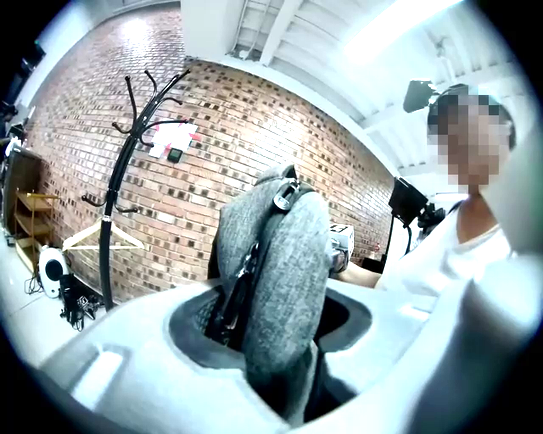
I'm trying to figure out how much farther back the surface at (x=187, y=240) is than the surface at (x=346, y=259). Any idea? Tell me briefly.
Around 471 mm, I think.
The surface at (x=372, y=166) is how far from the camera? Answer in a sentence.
I'd estimate 1374 mm.
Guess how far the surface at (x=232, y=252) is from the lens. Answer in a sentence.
That's 79 mm.
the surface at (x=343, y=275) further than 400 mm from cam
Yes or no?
No.
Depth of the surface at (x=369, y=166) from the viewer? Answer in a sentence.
The camera is 1350 mm from the surface at (x=369, y=166).
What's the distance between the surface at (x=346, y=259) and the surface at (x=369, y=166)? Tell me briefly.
Looks like 1688 mm.
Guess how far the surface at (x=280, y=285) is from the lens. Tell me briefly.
Estimated at 66 mm.
